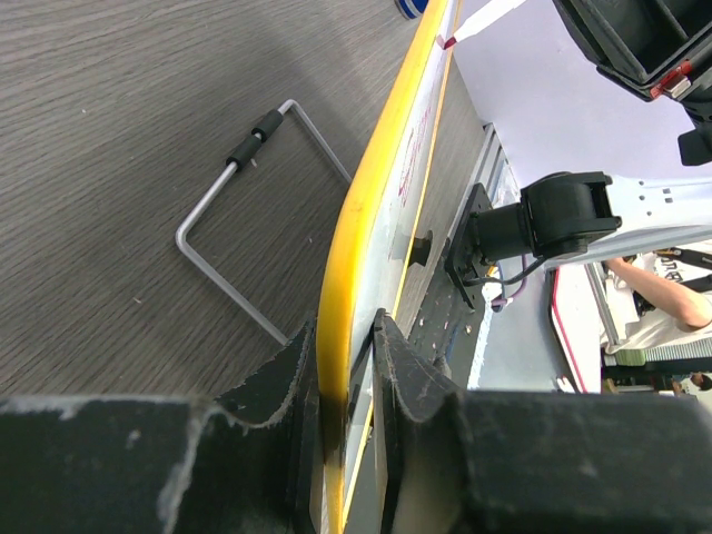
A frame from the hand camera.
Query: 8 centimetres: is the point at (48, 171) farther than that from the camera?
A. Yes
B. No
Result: A
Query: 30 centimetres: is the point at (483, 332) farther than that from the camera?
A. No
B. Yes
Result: B
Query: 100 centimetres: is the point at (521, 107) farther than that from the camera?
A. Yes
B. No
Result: B
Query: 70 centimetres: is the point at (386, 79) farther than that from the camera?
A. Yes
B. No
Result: B
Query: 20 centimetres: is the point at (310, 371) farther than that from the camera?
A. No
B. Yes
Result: A
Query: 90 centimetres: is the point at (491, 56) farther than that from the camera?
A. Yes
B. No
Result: B
